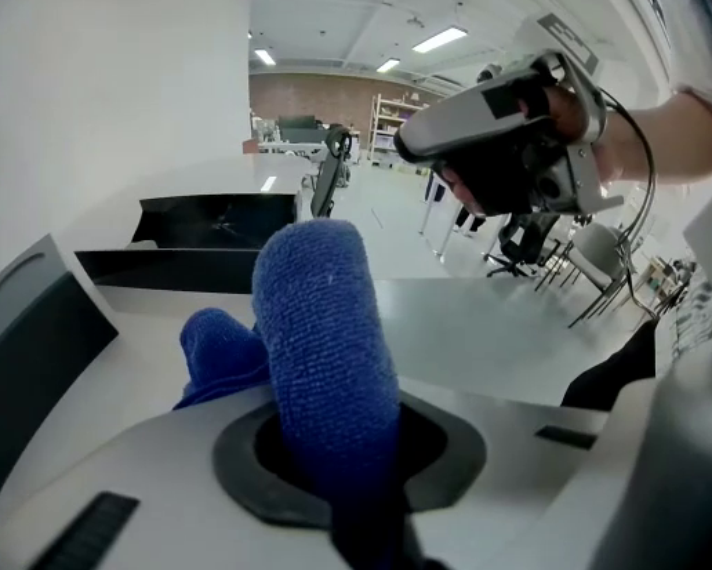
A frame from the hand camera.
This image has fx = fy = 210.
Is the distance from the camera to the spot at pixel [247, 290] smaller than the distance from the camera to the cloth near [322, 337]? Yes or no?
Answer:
no
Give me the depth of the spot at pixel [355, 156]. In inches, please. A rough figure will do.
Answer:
194
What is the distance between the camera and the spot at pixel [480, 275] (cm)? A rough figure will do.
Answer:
222
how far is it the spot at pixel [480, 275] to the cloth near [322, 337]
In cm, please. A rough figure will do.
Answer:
259
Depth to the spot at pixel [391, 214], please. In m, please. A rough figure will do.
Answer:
3.04
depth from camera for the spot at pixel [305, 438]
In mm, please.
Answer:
63
